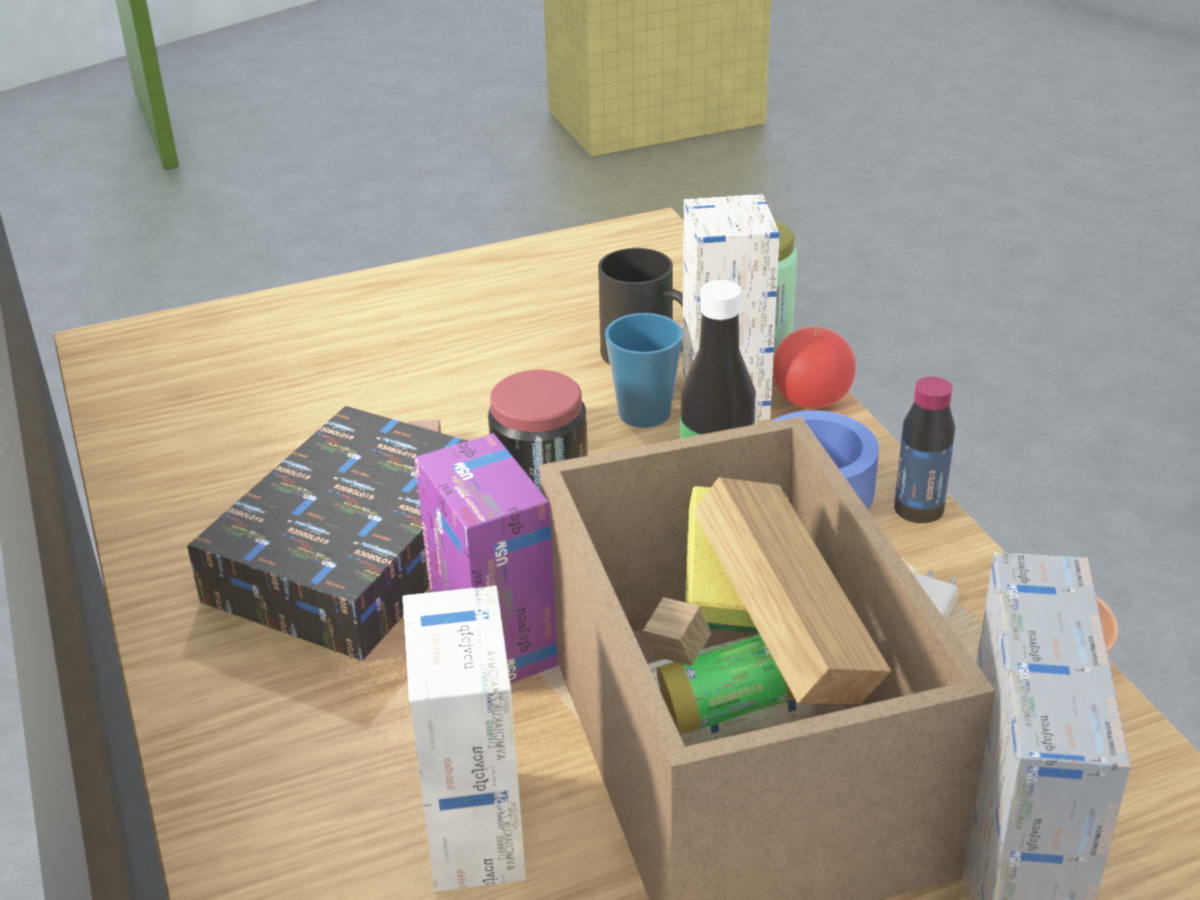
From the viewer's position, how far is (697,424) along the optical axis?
1.22 meters

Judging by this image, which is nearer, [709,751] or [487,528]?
[709,751]

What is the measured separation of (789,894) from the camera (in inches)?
37.80

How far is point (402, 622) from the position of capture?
1.22m

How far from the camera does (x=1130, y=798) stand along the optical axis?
105.6 cm

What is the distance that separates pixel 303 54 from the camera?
4.06 meters

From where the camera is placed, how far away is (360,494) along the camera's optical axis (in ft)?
4.12

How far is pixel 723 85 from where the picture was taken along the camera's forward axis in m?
3.53

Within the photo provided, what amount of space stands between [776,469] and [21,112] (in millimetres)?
3177

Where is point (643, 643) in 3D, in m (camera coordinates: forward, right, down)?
(1.188, 0.034, 0.149)

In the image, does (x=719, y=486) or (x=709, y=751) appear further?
(x=719, y=486)

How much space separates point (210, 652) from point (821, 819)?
51.6 cm

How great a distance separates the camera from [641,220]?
176.9 cm

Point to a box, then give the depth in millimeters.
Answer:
(464, 737), 927 millimeters

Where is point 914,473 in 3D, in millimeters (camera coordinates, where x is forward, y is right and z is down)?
(1279, 261, 20)

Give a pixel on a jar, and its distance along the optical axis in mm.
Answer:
(539,419), 1280 mm

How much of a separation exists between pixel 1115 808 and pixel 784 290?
0.72 metres

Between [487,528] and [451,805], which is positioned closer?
[451,805]

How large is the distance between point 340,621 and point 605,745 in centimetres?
24.5
